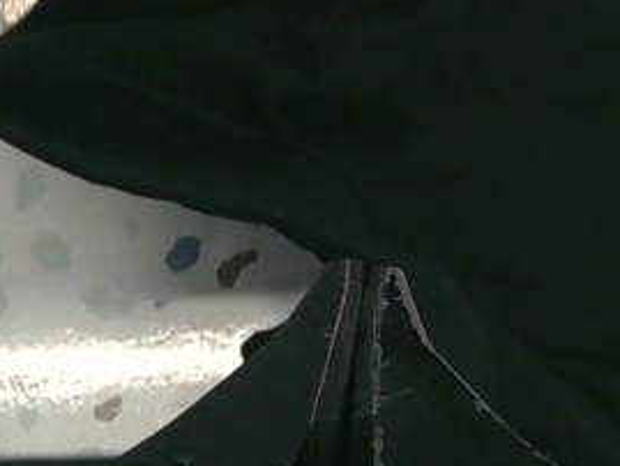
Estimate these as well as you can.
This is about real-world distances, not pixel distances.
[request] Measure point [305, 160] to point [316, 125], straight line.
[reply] 1.4 centimetres
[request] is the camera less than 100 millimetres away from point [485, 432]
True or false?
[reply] true
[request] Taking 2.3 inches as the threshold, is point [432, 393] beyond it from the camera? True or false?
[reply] true
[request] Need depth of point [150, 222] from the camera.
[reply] 35.1 centimetres
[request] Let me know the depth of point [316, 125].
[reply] 34.9 centimetres
